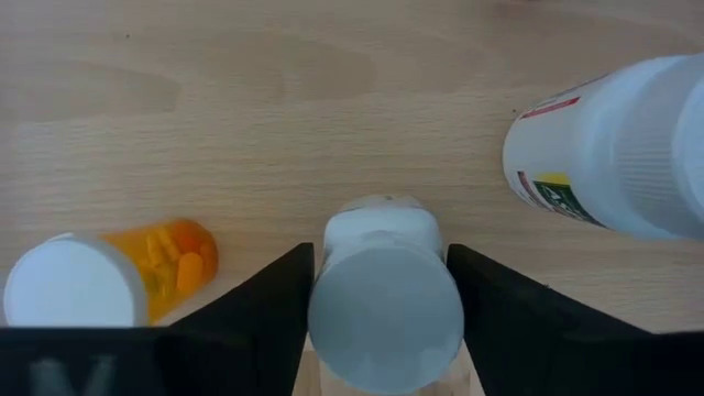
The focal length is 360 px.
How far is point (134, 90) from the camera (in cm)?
17.4
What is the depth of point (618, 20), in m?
0.154
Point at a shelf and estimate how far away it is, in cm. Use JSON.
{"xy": [330, 99], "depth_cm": 16.7}
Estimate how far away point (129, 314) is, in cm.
11.3
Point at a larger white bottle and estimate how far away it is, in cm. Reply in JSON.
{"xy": [616, 149], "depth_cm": 8.7}
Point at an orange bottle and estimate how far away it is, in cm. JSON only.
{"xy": [105, 271], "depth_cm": 11.2}
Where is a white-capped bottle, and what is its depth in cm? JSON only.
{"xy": [383, 297], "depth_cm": 8.5}
